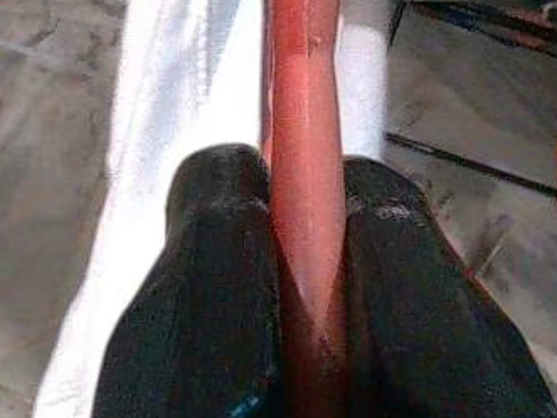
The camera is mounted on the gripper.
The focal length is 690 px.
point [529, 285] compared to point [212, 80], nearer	point [212, 80]
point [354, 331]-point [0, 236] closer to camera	point [354, 331]
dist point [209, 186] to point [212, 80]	48 millimetres
